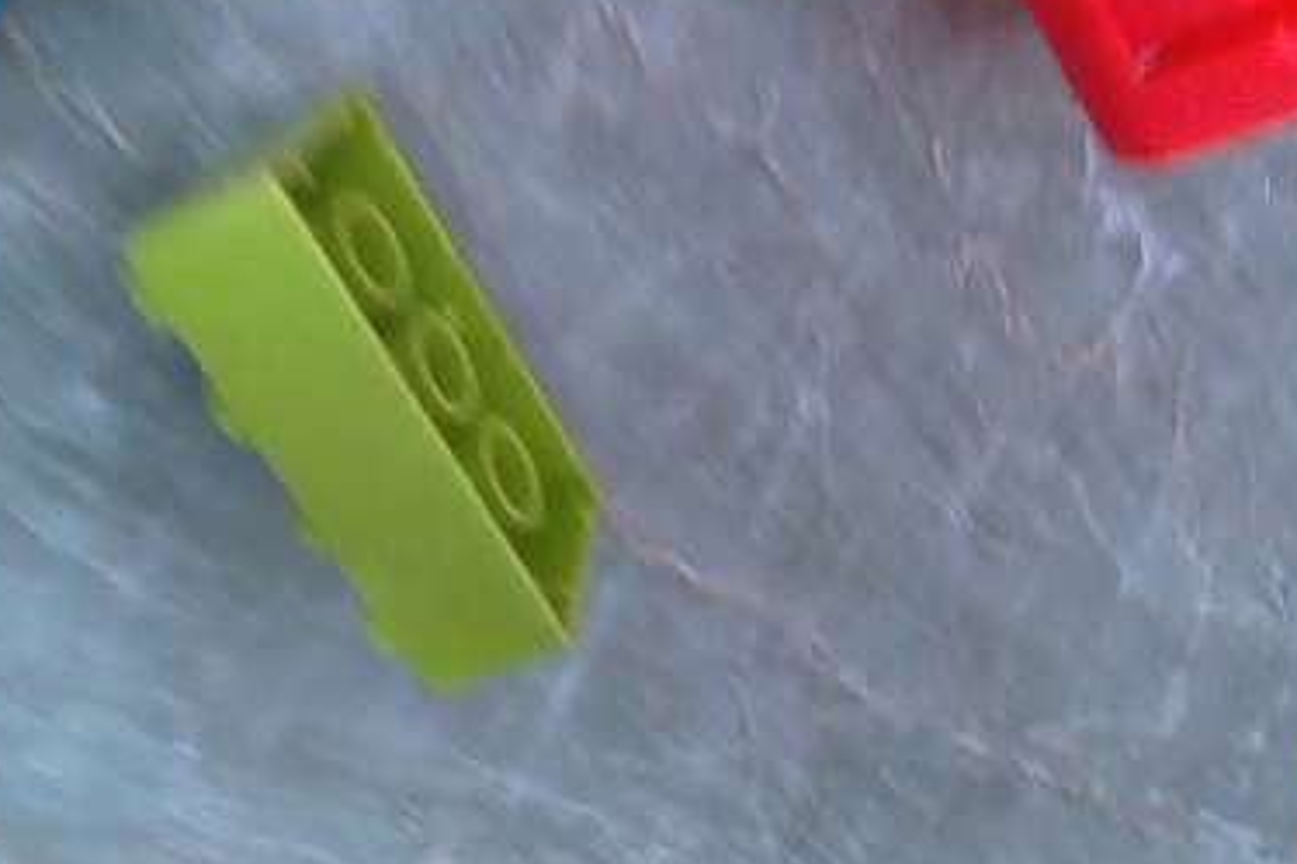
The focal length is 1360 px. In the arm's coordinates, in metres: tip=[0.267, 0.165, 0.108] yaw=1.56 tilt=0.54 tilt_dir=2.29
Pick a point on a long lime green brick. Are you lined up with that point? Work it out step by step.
Long lime green brick: pixel (358, 359)
Where the gripper would land: (406, 545)
Gap right in the picture ≈ -0.005 m
Gap up in the picture ≈ 0.022 m
Picture right, in the arm's axes = (cos(yaw), sin(yaw)) = (cos(1.56), sin(1.56)) = (0.011, 1.000)
Picture up, in the arm's axes = (-sin(yaw), cos(yaw)) = (-1.000, 0.011)
Move = gap right · picture right + gap up · picture up = -0.005 · (0.011, 1.000) + 0.022 · (-1.000, 0.011) = (-0.022, -0.005) m
Goal = tip + move = (0.267, 0.165) + (-0.022, -0.005) = (0.245, 0.160) m
Distance to move = √((-0.022)² + (-0.005)²) = 0.023 m
Lined up (within 0.02 m)? 0.023 ≥ 0.02, so no
